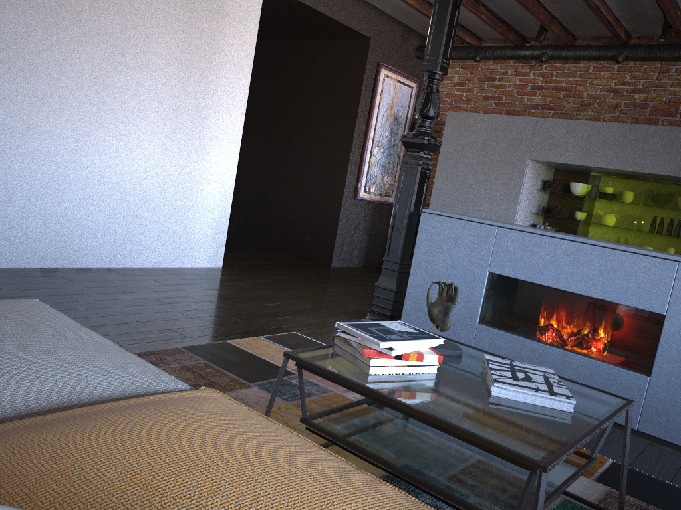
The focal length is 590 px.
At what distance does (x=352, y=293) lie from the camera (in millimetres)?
5041

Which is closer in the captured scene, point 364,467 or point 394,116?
point 364,467

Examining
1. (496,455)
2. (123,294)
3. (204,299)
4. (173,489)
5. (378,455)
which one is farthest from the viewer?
(204,299)

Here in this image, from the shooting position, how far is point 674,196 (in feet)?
16.4

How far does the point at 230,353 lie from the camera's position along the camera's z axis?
2.84 meters

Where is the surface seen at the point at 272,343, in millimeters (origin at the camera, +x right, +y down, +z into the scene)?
(-361, 450, 3121)

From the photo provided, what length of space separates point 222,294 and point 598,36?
4.40 m

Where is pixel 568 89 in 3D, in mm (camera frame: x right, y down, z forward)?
(2287, -1693, 5905)

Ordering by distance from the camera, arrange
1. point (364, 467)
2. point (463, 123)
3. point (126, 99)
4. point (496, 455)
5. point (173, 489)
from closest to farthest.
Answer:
point (173, 489) < point (496, 455) < point (364, 467) < point (126, 99) < point (463, 123)

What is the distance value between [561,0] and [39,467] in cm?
530

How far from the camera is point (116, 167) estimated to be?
422cm

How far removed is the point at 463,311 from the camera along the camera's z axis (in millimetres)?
3307

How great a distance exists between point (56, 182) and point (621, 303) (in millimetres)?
3489

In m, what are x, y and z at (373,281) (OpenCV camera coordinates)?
(0.33, 0.22, 5.90)

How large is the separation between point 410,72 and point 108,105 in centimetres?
372

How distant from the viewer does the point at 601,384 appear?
2847mm

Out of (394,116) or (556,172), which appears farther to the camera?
(394,116)

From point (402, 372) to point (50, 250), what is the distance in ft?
10.4

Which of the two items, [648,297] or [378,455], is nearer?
[378,455]

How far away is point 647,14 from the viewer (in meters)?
4.93

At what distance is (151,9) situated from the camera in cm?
417

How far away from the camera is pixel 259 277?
5016mm

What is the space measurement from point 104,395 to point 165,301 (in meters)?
2.42
